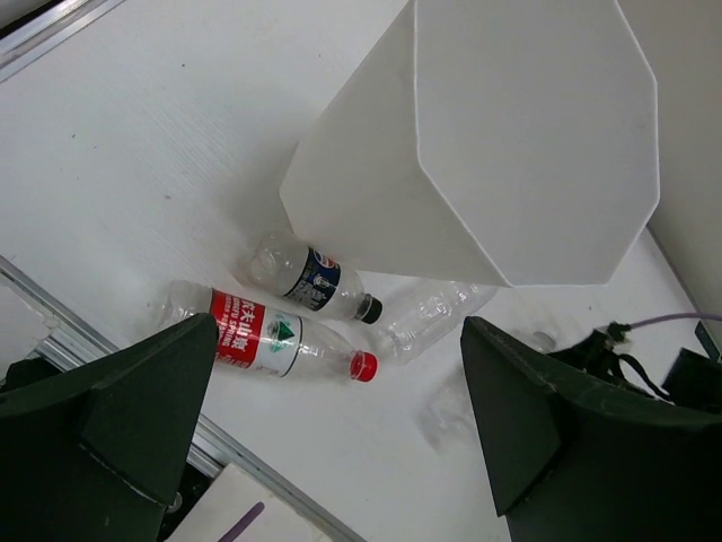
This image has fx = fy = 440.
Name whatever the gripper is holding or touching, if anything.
Nothing is clearly held
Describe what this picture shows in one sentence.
Two dark gripper fingers reach over a white surface where clear plastic bottles lie beside a large white angular container.
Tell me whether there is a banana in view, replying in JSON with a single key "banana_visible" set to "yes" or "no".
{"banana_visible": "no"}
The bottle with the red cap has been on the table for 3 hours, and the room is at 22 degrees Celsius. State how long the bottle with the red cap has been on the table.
3 hours
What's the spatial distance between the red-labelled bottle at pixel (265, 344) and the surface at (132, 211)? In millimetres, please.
177 mm
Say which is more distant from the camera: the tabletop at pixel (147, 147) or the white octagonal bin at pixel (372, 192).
the tabletop
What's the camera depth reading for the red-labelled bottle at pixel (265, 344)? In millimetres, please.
405 mm
